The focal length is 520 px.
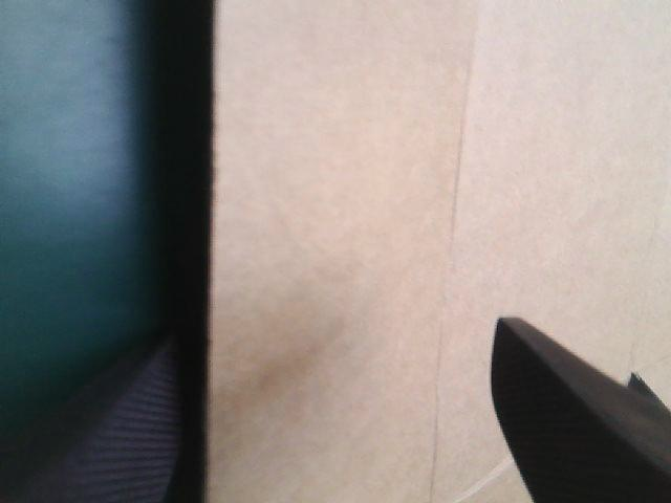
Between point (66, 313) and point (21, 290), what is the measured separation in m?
0.010

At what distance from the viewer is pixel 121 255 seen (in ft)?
0.370

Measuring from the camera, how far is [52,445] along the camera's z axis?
7.3cm

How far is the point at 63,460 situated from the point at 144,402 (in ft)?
0.089

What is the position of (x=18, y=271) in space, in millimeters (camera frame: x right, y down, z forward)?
(-61, 9, 102)

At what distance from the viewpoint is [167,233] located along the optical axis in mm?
118

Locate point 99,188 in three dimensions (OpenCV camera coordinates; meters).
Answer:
(-0.048, -0.008, 0.107)

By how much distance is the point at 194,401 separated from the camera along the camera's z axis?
0.413 ft

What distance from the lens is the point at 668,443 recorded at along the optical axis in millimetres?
69

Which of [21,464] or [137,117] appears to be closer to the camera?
[21,464]

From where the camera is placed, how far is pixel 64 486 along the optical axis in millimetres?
70

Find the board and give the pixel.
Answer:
(336, 157)

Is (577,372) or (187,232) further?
(187,232)

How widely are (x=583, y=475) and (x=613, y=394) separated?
0.013m

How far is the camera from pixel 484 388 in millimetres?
206

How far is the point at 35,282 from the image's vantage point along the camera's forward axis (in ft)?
0.342

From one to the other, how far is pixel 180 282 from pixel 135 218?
19 millimetres

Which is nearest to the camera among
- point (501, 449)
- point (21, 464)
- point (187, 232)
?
point (21, 464)
